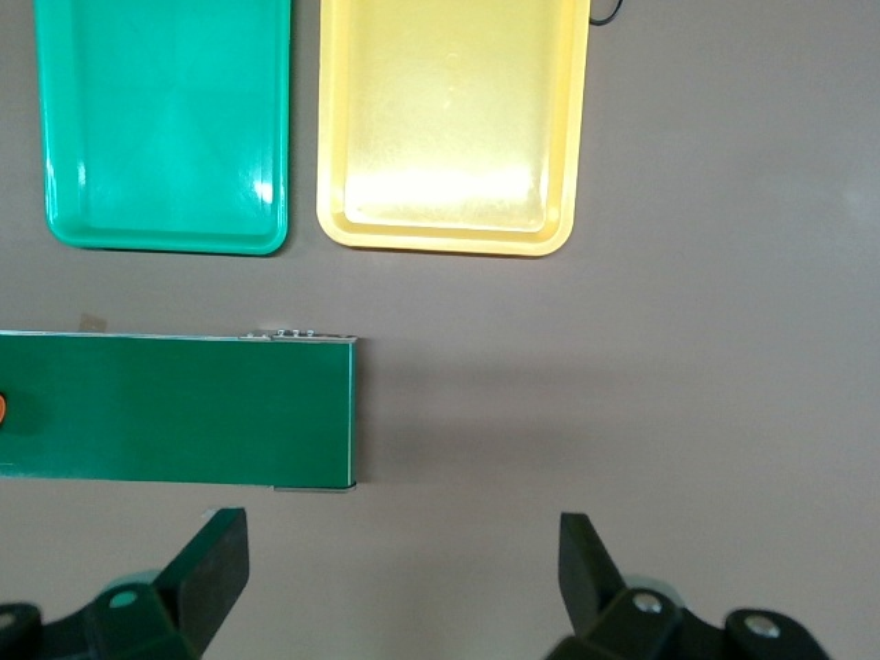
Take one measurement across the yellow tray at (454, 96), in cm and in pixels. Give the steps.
True span ~ 26.4 cm
Opposite edges: (319, 122), (578, 128)
Span in the image = sqrt((578 - 319)**2 + (128 - 122)**2) = 259 px
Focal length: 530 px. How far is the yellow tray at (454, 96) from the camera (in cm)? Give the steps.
Depth = focal length * true span / span in the image = 530 * 26.4 / 259 = 54.0 cm
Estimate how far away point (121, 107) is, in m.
0.559
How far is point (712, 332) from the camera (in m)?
0.588
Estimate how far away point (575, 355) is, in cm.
59.2
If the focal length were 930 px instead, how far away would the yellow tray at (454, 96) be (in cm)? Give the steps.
Depth = focal length * true span / span in the image = 930 * 26.4 / 259 = 94.8 cm
